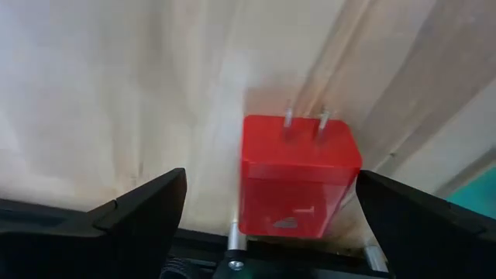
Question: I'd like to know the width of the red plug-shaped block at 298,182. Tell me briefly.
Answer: Roughly 4.5 cm.

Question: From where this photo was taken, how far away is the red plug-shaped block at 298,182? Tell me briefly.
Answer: It's 10.1 cm away.

